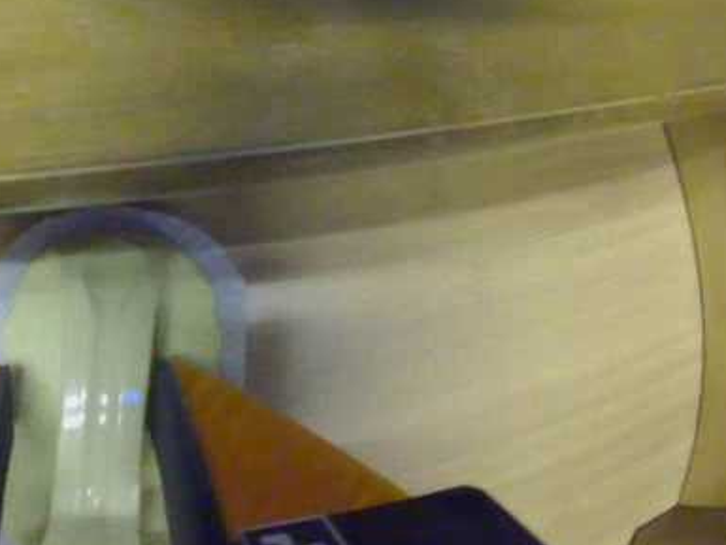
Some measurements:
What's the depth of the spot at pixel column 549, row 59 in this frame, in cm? 9.0 centimeters
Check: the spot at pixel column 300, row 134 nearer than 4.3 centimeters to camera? no
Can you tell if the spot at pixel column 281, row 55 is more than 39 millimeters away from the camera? yes
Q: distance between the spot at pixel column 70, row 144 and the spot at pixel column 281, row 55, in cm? 3.1 centimeters
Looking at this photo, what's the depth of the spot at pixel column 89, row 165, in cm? 6.5 centimeters
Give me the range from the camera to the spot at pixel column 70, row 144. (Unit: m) 0.064 meters
